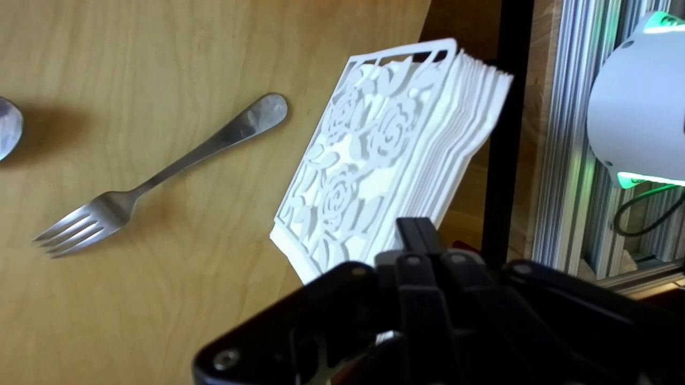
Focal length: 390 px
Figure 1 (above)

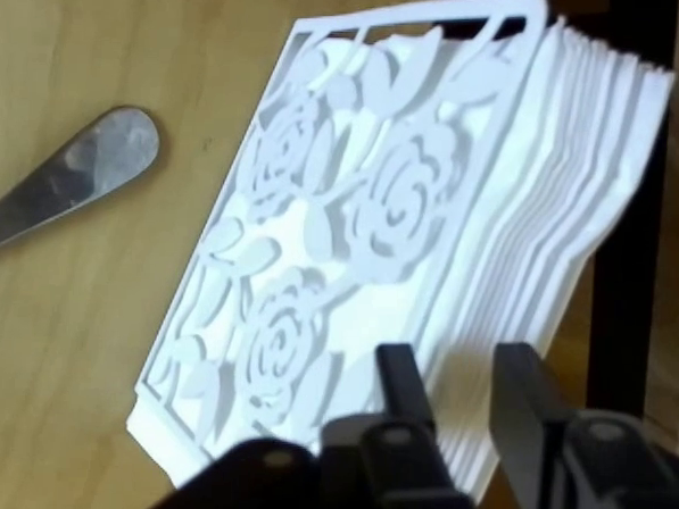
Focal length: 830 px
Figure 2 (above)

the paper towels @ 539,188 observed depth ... 18 cm
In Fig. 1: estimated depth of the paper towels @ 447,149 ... 19 cm
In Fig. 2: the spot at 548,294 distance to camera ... 18 cm
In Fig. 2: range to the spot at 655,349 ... 49 cm
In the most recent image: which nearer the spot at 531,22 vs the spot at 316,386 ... the spot at 531,22
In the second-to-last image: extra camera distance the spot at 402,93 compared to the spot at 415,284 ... 11 cm
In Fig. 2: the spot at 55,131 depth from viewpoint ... 29 cm
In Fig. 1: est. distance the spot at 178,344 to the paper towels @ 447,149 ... 29 cm
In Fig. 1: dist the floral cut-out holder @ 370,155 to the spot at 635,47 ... 33 cm
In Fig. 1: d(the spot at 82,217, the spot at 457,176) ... 26 cm
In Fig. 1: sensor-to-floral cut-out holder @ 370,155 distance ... 24 cm
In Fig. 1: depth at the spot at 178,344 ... 35 cm
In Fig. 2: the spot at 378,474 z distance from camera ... 12 cm
